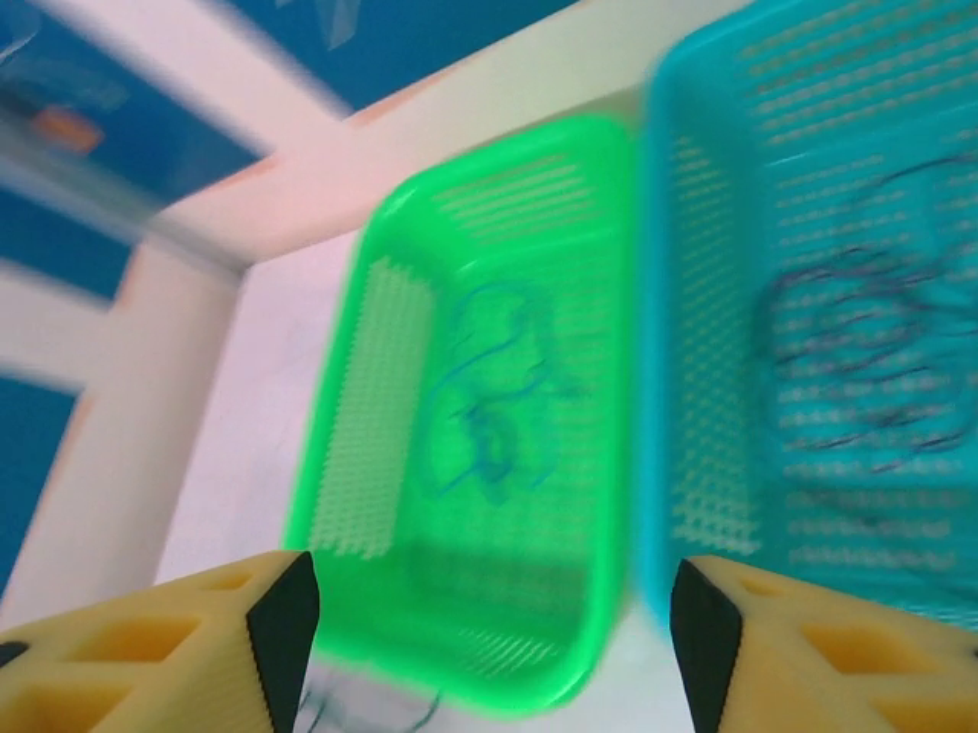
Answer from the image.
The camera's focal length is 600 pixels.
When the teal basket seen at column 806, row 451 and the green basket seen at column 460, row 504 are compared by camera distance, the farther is the green basket.
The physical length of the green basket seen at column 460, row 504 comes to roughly 14.6 inches.
